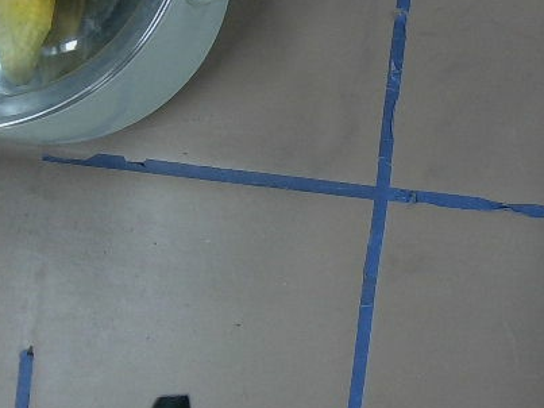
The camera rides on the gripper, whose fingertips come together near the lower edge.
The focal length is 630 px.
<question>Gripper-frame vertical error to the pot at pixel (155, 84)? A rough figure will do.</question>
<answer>9 centimetres up</answer>
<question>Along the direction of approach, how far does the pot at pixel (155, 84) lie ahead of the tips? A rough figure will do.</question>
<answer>around 22 centimetres</answer>
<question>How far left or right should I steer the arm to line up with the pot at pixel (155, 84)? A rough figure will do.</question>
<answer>12 centimetres to the left</answer>
